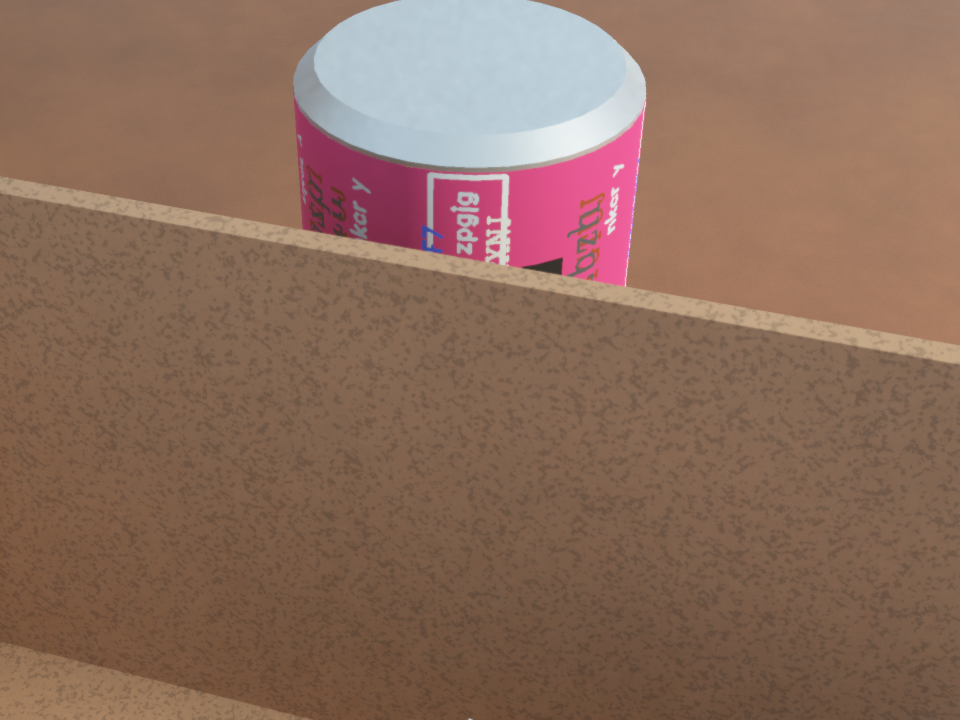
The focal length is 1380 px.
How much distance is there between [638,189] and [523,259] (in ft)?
0.713

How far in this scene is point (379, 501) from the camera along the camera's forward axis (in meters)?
0.238

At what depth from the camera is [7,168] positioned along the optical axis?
1.496ft

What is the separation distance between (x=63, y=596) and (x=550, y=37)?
14.8 centimetres

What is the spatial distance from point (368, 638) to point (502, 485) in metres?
0.053

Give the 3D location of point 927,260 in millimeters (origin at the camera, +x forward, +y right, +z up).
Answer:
(426, 139, 31)

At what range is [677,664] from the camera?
0.242m

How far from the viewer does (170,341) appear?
228 mm

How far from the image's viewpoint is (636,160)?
257 mm

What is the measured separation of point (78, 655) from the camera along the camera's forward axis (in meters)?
0.291

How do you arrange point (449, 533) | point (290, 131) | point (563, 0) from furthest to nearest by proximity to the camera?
point (563, 0)
point (290, 131)
point (449, 533)

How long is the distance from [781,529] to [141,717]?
141 millimetres

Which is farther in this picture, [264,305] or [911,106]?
[911,106]

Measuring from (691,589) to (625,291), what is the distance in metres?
0.058

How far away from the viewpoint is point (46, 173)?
0.454 metres

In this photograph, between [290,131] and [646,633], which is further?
[290,131]

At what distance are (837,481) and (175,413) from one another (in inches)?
4.39

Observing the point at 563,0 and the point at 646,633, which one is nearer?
the point at 646,633

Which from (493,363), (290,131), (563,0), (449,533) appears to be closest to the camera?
(493,363)

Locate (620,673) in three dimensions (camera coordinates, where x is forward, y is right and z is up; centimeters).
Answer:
(24.8, 2.5, -5.6)

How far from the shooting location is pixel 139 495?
10.01 inches

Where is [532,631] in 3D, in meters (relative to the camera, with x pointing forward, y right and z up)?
(0.247, 0.009, -0.049)

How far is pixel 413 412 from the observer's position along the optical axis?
0.223m
